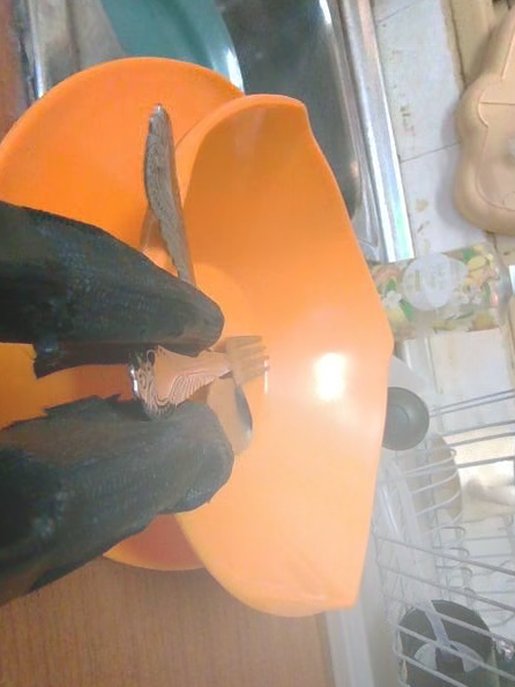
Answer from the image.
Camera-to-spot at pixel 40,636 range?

14.7 cm

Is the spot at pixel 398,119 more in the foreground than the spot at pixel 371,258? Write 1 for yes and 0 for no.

0

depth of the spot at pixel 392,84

58.5 cm

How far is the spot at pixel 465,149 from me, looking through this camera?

53.1 cm

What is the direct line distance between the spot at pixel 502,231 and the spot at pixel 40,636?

55.7 cm

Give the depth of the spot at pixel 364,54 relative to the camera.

57.3 cm

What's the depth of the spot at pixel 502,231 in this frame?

52.3 cm

